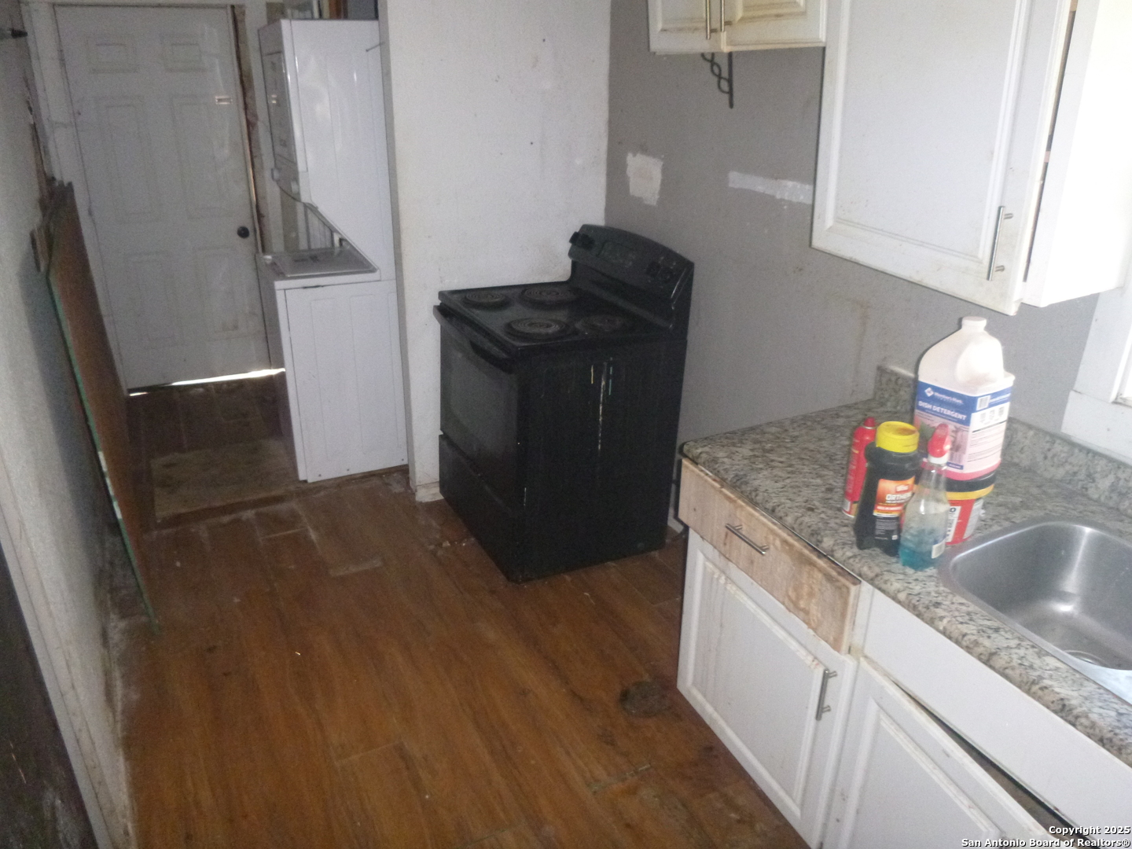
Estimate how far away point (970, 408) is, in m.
1.46
